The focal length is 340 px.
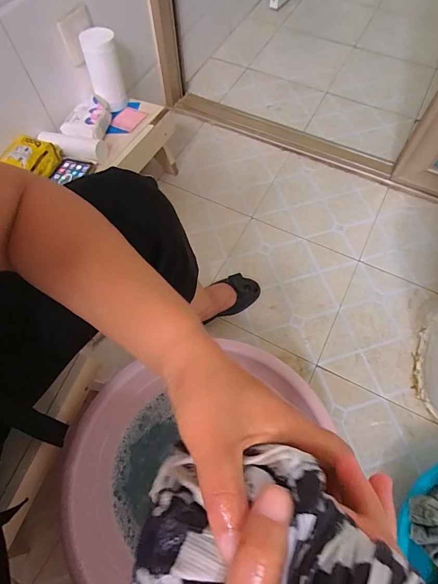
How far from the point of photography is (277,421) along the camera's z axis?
20.0cm

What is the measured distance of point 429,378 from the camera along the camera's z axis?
72.6 cm

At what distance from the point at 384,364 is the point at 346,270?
24.1 cm

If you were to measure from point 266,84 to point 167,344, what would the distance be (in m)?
1.179

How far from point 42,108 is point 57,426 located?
626 millimetres

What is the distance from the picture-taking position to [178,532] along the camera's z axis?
0.180m

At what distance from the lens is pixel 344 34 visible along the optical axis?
1181 mm

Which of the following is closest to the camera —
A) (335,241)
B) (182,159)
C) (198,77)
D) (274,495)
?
(274,495)

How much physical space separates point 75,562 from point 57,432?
0.580ft

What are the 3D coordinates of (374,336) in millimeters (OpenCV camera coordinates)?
(358, 102, 780)

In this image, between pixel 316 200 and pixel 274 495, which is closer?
pixel 274 495

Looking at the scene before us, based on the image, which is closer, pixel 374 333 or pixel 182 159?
pixel 374 333

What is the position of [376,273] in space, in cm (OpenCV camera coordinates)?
(39.7, -4.8, 85.5)

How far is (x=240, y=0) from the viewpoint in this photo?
1.154m

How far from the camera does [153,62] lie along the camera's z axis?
0.924 m

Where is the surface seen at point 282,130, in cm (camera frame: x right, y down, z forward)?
(19.4, -48.9, 102.9)

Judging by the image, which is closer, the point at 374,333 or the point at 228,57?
the point at 374,333

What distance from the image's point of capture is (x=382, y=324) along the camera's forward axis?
79.4cm

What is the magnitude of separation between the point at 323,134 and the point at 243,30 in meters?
0.491

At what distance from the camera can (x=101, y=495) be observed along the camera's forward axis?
622 mm

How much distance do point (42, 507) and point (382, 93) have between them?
141.3 cm

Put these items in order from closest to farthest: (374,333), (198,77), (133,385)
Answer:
(133,385) < (374,333) < (198,77)

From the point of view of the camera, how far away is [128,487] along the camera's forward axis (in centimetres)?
58.8
